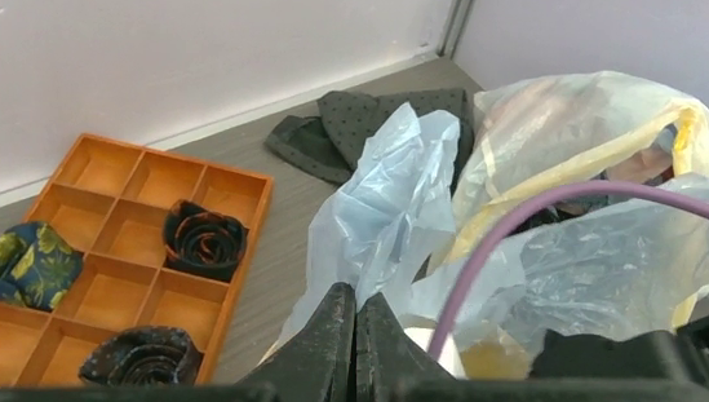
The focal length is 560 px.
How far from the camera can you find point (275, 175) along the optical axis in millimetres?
816

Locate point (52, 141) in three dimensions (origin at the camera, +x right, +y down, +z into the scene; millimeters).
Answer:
(-390, -76, 727)

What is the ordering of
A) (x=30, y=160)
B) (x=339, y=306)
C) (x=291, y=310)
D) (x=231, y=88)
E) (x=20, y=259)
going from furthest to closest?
(x=231, y=88) > (x=30, y=160) > (x=291, y=310) > (x=20, y=259) > (x=339, y=306)

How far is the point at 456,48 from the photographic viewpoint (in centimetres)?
108.8

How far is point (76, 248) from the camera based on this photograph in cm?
67.9

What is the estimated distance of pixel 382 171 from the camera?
0.145 meters

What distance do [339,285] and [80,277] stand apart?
1.908 feet

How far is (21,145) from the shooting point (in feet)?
2.315

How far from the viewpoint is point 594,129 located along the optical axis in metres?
0.577

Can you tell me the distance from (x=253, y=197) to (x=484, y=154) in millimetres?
313

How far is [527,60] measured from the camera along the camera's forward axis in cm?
96.4

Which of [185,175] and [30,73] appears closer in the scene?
[30,73]

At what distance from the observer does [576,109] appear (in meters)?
0.629

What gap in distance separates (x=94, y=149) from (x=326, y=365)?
753 millimetres

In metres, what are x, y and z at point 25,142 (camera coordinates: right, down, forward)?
(-0.413, -0.072, 0.705)

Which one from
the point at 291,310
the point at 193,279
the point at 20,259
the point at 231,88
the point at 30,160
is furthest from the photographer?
the point at 231,88

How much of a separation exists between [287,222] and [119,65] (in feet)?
0.956

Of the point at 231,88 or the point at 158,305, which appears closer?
the point at 158,305

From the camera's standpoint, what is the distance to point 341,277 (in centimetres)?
14.0

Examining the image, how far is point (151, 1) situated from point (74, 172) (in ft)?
0.781

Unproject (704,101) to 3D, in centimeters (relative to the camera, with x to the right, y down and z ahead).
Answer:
(47.2, -13.4, 74.8)

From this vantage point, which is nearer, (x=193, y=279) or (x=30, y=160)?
(x=193, y=279)

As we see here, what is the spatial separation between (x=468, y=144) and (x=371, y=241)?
2.304 ft
